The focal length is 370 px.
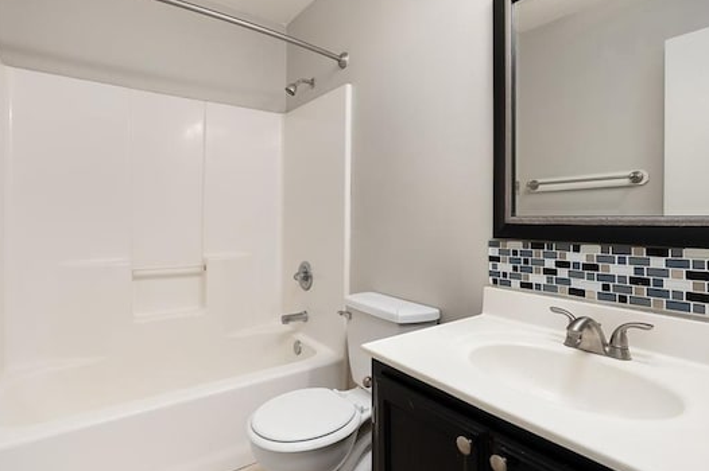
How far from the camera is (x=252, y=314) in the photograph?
2.49 meters

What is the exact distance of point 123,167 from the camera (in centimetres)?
207

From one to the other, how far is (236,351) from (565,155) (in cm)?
214

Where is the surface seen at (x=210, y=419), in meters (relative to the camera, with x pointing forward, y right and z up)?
(1.62, -0.62, -0.79)

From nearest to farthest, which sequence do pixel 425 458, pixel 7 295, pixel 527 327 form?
pixel 425 458
pixel 527 327
pixel 7 295

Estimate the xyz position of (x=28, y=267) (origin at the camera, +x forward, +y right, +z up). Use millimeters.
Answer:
(1847, -1612, -154)

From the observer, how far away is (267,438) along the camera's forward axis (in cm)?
122

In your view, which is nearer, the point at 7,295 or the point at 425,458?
the point at 425,458

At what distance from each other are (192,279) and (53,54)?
1.41 m

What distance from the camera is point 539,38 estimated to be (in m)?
1.13

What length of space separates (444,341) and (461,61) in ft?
3.31

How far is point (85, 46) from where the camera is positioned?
1.98 m

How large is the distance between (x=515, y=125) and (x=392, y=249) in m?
0.74

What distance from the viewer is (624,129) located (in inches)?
38.3

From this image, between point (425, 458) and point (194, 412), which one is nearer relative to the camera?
point (425, 458)

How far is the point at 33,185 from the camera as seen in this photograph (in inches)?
72.6

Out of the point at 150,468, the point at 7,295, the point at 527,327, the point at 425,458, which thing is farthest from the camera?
the point at 7,295

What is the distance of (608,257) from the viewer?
98 centimetres

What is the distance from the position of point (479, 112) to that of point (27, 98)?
215 cm

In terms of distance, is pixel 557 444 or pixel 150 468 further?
pixel 150 468

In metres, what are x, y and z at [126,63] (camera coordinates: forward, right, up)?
(2.10, -1.31, 0.99)

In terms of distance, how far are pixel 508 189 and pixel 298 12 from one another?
6.53 ft

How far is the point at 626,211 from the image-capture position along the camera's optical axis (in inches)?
37.6
